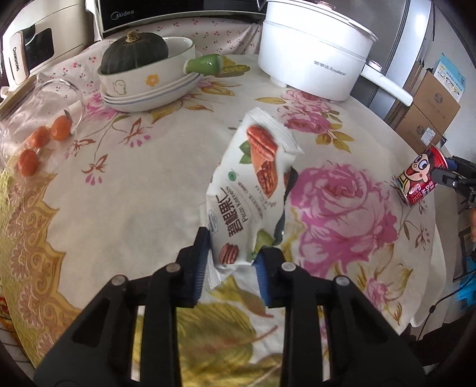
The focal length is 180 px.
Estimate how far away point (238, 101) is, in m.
0.249
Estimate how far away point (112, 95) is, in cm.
18.7
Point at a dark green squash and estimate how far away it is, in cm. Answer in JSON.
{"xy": [134, 51], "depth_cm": 15.6}
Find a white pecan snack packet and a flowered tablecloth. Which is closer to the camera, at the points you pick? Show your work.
White pecan snack packet: at (253, 190), depth ≈ 10.5 cm
Flowered tablecloth: at (134, 190), depth ≈ 15.9 cm
Comparison: 10.5 < 15.9
Closer: white pecan snack packet
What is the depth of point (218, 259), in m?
0.109
